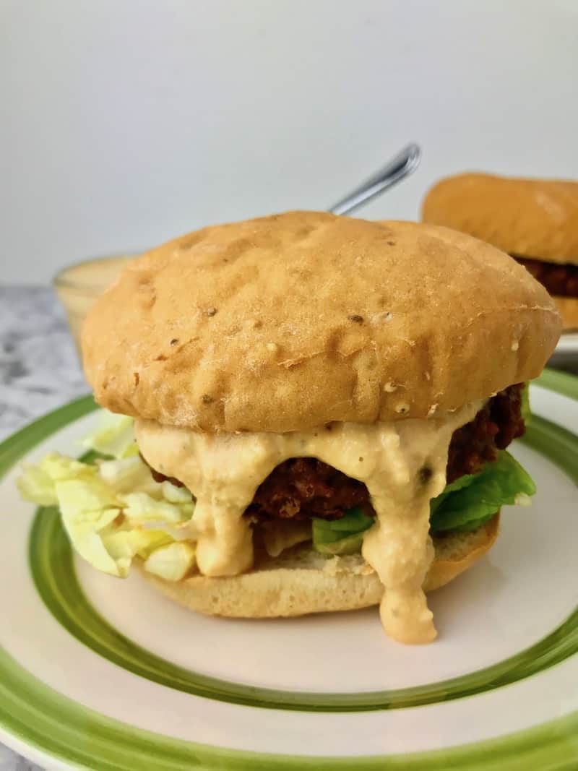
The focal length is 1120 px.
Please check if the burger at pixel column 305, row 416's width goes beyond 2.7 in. yes
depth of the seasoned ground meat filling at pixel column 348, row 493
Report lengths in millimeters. 253 mm
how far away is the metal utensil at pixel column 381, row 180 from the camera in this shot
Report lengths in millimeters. 399 mm
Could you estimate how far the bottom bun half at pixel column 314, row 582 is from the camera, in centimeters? 26.1 cm
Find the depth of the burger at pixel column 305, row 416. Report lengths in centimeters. 23.9 cm
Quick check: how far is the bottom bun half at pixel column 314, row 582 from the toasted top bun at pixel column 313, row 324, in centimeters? 6.2 cm
